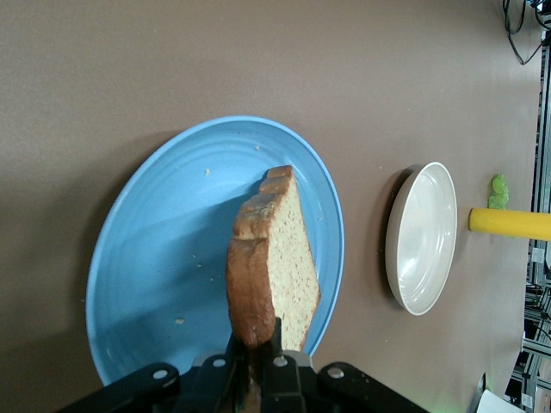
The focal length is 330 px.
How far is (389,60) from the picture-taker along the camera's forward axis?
0.377 metres

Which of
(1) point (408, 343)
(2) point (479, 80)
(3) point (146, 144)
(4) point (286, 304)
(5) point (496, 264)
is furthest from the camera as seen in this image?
(5) point (496, 264)

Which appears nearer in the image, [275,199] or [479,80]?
[275,199]

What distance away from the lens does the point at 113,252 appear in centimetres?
16.2

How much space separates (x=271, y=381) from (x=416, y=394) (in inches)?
21.09

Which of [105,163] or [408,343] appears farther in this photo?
[408,343]

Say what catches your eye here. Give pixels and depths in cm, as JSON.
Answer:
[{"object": "plate", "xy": [155, 258], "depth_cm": 18.2}, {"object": "slice", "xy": [280, 258], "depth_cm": 16.5}]

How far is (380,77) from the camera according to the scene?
36.7cm

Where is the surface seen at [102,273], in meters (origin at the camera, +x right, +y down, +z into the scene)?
(-0.083, 0.030, 0.157)

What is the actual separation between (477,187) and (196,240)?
2.197ft

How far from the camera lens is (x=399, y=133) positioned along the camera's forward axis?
0.410m

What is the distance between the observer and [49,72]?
0.154 m

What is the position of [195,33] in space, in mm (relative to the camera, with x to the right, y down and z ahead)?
(-51, -109, 204)

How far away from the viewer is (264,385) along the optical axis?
0.099 meters

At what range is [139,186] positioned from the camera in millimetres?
165

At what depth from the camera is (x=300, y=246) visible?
19.3 cm

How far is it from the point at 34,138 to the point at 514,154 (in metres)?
1.108

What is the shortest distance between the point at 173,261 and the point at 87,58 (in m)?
0.114
